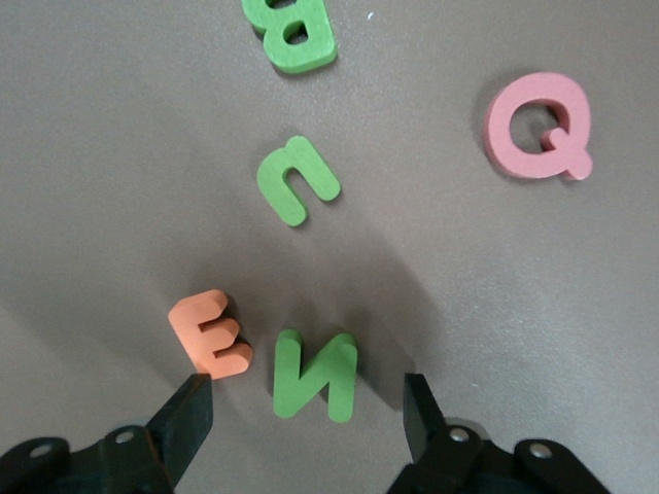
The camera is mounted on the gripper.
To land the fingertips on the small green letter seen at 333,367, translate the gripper 1.0 cm to the right, 2.2 cm up and 1.9 cm back.
